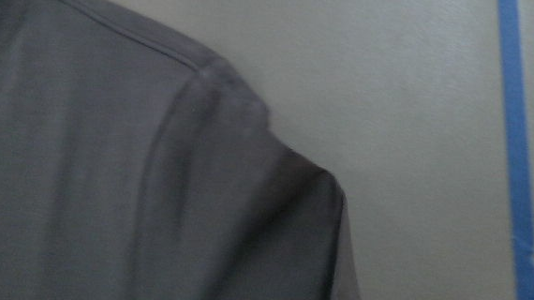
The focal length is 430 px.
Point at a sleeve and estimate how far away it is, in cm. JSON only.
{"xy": [244, 249], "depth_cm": 21.0}
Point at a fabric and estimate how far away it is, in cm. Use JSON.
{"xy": [155, 208], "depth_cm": 22.0}
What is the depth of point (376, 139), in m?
0.217
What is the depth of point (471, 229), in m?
0.201
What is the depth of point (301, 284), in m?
0.200
